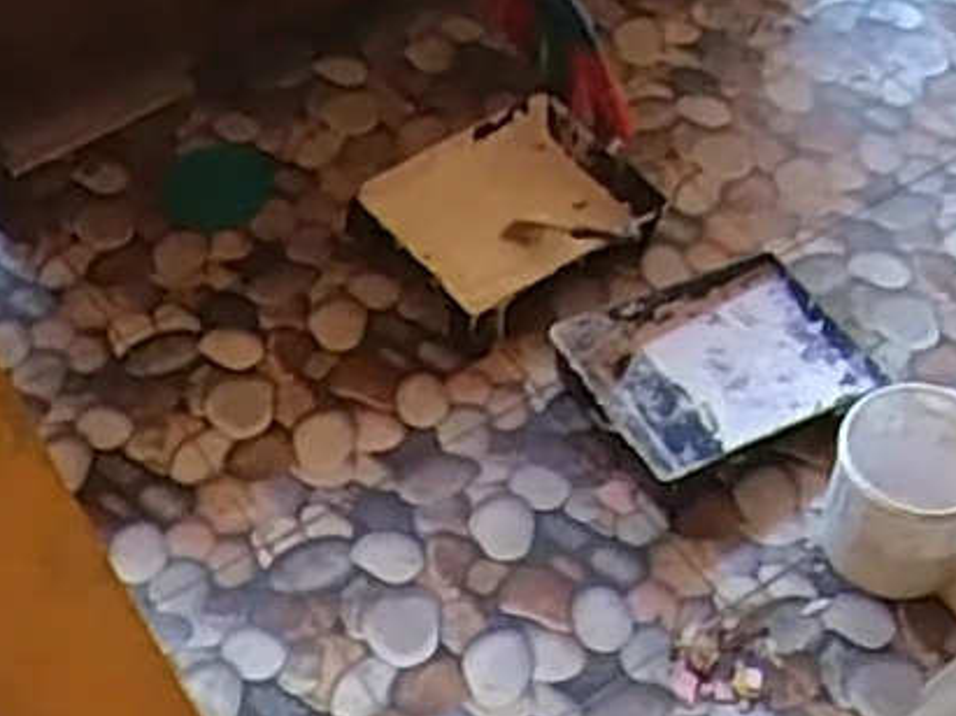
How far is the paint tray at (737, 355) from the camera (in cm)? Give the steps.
Edge pixels: (597, 414), (826, 312)
Real span ≈ 33.1 cm
Span in pixels = √((826 − 597)² + (414 − 312)²) = 251 px
Focal length ≈ 1400 px
Distance = focal length × real span / span in pixels = 1400 × 33.1 / 251 = 184.6 cm
